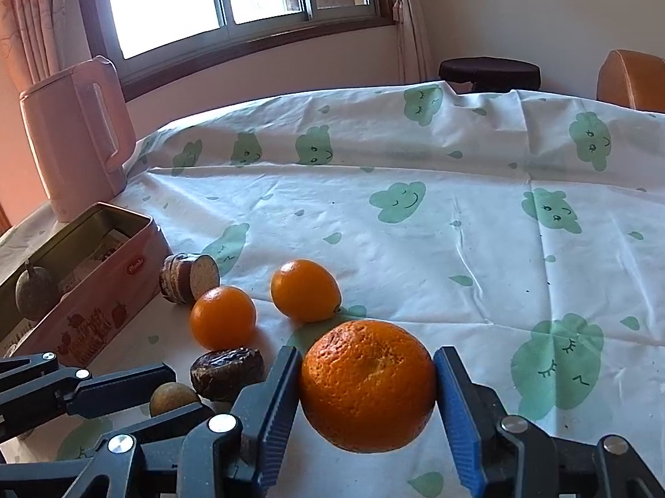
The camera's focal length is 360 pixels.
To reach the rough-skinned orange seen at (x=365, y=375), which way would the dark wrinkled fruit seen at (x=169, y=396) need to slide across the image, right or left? right
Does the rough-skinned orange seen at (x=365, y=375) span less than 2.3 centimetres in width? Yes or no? no
